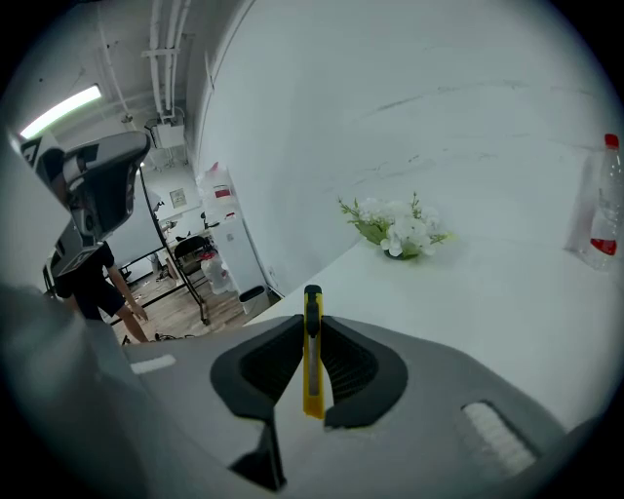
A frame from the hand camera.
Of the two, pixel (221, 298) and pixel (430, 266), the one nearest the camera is pixel (430, 266).
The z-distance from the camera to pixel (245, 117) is 60.9 cm.
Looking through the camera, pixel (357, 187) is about 38.2 cm away.
